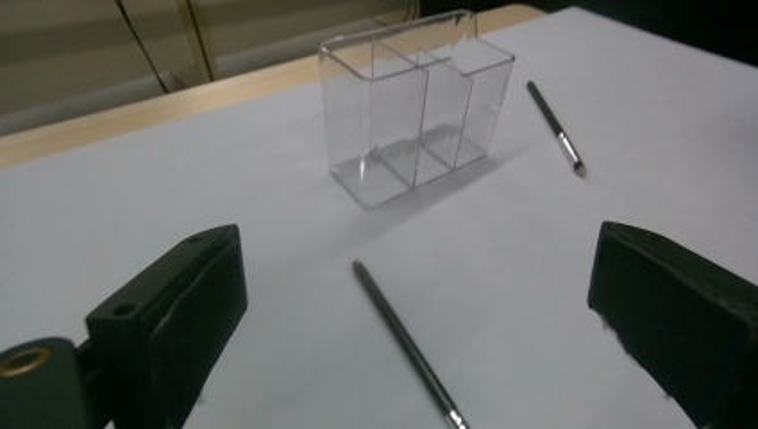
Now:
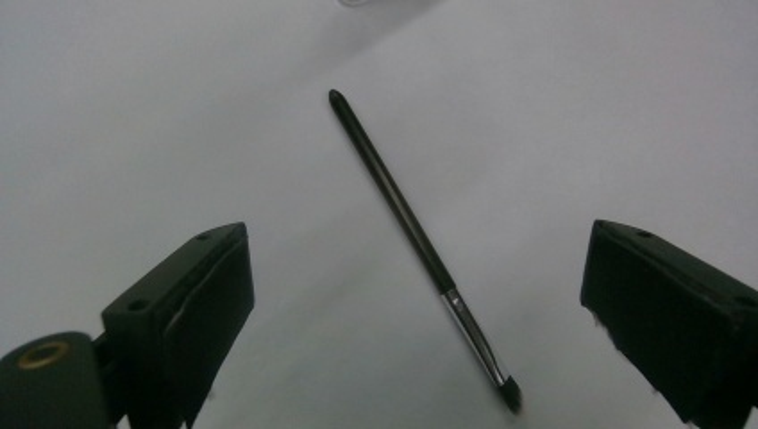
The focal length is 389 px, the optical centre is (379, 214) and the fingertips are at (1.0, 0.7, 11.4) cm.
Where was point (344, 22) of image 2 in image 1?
[362, 220]
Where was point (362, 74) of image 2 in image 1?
[377, 251]
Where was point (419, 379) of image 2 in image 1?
out of view
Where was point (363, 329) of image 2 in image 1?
out of view
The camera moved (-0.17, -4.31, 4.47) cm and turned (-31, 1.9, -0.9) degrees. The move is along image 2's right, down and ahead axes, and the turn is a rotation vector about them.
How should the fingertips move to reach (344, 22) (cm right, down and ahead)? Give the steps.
Match in image 1: (362, 220)
Lens distortion: small
With the camera's turn undone = (362, 220) rotated by (31, -1.9, 0.9) degrees = (347, -12)
Disparity in y = -12 - 22 = -34 px
Pixels from centre = -12 - 214 = -226 px
Depth = (focal length · move down - pixels from centre · move ahead) / disparity = (389 · (-4.31) - (-226) · 4.47) / (-34) = (-1676.59 - (-1010.22)) / (-34) = -666.37 / (-34) = 19.6 cm
Right of the camera = (x - centre x) · depth / focal length = (344 - 379) · 19.6 / 389 = -1.8 cm
Down from the camera = (y - centre y) · depth / focal length = (22 - 214) · 19.6 / 389 = -9.7 cm
Offset = (right, down, depth) - fingertips = (-1.8, -9.7, 19.6) - (1.0, 0.7, 11.4) = (-2.8, -10.4, 8.2) cm
Between the fingers? no
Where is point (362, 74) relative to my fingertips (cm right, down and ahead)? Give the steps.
Match in image 1: (377, 251)
Lens distortion: small
With the camera's turn undone = (377, 251) rotated by (31, -1.9, 0.9) degrees = (364, 28)
Disparity in y = 28 - 74 = -46 px
Pixels from centre = 28 - 214 = -186 px
Depth = (focal length · move down - pixels from centre · move ahead) / disparity = (389 · (-4.31) - (-186) · 4.47) / (-46) = (-1676.59 - (-831.42)) / (-46) = -845.17 / (-46) = 18.4 cm
Right of the camera = (x - centre x) · depth / focal length = (362 - 379) · 18.4 / 389 = -0.8 cm
Down from the camera = (y - centre y) · depth / focal length = (74 - 214) · 18.4 / 389 = -6.6 cm
Offset = (right, down, depth) - fingertips = (-0.8, -6.6, 18.4) - (1.0, 0.7, 11.4) = (-1.8, -7.3, 7.0) cm
Between the fingers? no
